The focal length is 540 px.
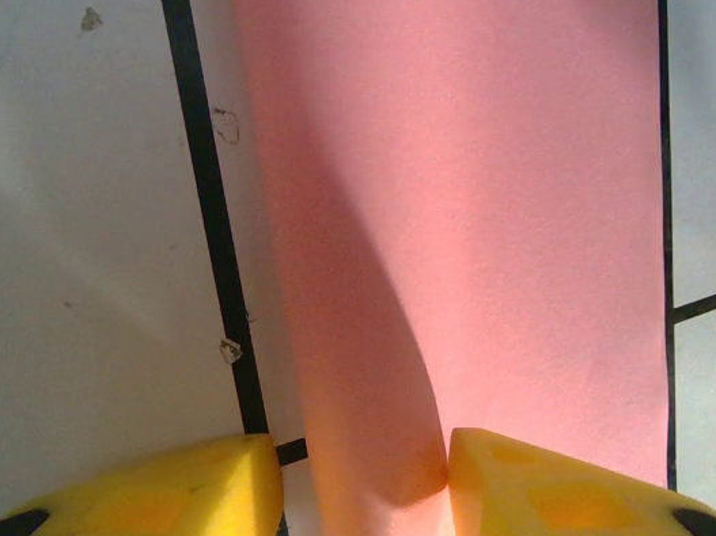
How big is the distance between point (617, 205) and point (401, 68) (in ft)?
0.194

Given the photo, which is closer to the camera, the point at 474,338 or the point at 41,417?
the point at 41,417

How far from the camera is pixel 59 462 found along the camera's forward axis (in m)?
0.078

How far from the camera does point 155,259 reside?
0.261ft

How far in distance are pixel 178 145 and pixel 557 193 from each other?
0.241 feet

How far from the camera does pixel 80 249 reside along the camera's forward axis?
0.247 feet

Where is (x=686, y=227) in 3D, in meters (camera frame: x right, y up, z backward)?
(0.077, 0.010, -0.127)

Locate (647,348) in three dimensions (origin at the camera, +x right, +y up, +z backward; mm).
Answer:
(68, -19, -127)

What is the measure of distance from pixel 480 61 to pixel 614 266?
0.181ft

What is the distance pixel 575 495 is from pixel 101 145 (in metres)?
0.081

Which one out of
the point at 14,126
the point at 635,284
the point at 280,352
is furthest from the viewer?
the point at 635,284

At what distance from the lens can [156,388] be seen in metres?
0.083

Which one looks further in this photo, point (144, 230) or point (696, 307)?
point (696, 307)

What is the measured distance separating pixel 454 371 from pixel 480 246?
0.080 feet

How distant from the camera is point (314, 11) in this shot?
0.271 feet

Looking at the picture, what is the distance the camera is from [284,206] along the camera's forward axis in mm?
86

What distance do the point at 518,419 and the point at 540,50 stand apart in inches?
2.93

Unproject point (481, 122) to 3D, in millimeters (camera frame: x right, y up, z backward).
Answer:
(23, 27, -99)

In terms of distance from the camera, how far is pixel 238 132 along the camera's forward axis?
0.082 metres

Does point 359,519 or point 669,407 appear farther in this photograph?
point 669,407

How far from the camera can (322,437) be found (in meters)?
0.094

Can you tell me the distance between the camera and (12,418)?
7.5 cm

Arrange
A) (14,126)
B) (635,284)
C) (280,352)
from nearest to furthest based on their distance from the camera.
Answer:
(14,126), (280,352), (635,284)
